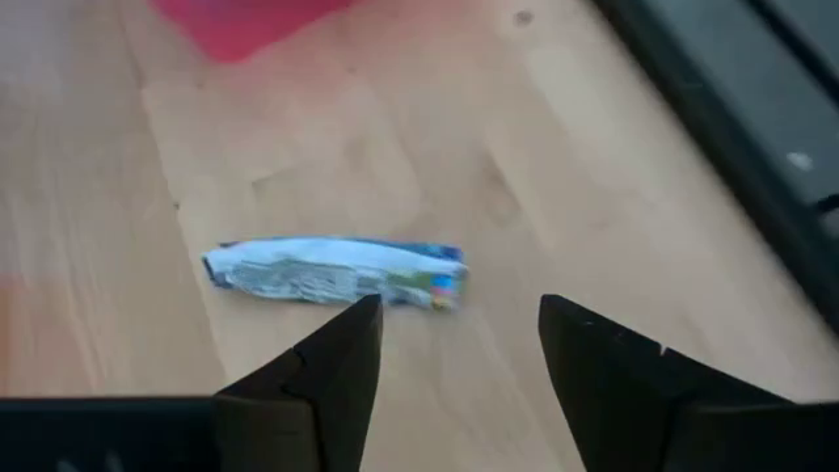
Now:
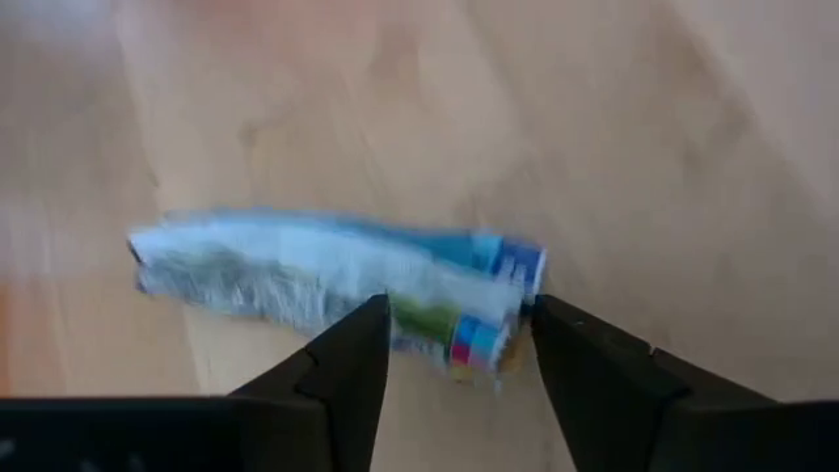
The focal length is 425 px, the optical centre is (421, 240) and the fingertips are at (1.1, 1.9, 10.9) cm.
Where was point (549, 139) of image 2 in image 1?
[434, 200]
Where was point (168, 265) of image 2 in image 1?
[243, 270]
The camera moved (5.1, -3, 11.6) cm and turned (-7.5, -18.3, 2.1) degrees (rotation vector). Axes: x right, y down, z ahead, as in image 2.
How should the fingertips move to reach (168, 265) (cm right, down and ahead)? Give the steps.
Match in image 1: (243, 270)
Lens distortion: small
Corrected for the turn = (243, 270) rotated by (7.5, 18.3, -2.1) degrees = (388, 217)
Shift in x = 388 − 168 = 220 px
Pixels from centre = 388 − 421 = -33 px
Depth = (focal length × move right − pixels from centre × move ahead) ÷ shift = (425 × 5.1 − (-33) × 11.6) ÷ 220 = (2167.5 − (-382.8)) ÷ 220 = 2550.3 ÷ 220 = 11.6 cm
Right of the camera = (x − centre x) × depth ÷ focal length = (168 − 421) × 11.6 ÷ 425 = -6.9 cm
Down from the camera = (y − centre y) × depth ÷ focal length = (265 − 240) × 11.6 ÷ 425 = 0.7 cm
Offset = (right, down, depth) − fingertips = (-6.9, 0.7, 11.6) − (1.1, 1.9, 10.9) = (-8.0, -1.2, 0.7) cm
Between the fingers? no
